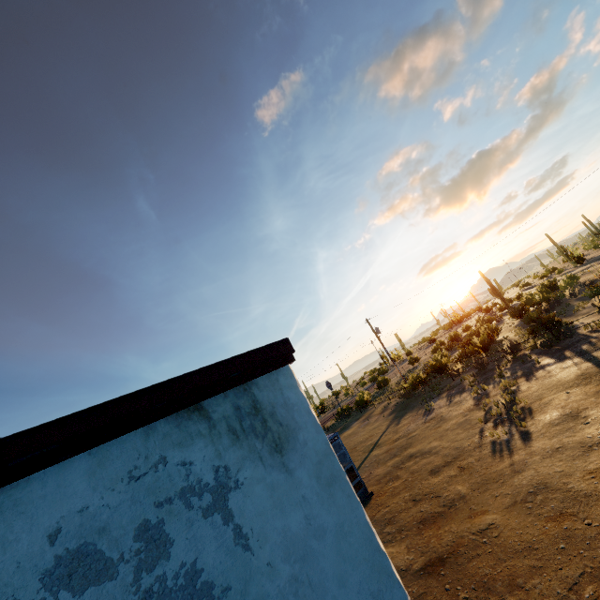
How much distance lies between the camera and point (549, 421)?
1005 centimetres

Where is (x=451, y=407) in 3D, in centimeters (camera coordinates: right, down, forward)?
(901, 639, 1786)

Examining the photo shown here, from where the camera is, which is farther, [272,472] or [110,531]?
[272,472]

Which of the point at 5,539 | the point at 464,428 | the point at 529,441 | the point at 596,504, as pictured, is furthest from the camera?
the point at 464,428

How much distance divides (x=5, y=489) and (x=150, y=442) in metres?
0.79

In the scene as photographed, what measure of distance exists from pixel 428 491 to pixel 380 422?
1468 centimetres

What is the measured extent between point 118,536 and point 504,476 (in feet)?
33.7

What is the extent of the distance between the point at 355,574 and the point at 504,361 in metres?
22.0

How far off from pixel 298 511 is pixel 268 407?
0.86 metres

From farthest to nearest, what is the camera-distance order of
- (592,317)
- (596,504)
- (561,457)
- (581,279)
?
(581,279)
(592,317)
(561,457)
(596,504)

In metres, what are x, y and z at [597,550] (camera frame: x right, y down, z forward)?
(5.01, 4.22, 5.05)

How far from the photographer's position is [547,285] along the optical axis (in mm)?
47438

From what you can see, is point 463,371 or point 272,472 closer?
point 272,472

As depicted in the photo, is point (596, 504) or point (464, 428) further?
point (464, 428)

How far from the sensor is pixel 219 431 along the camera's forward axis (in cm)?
252

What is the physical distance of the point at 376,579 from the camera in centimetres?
249

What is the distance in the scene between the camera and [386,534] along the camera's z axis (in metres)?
8.95

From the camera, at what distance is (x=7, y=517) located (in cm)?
173

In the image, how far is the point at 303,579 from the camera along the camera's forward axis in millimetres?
2248

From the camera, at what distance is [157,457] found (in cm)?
221

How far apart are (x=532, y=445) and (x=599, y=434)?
175cm

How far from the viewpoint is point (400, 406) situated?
26000mm

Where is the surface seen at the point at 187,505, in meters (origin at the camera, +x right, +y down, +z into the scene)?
(-0.80, 1.48, 2.15)
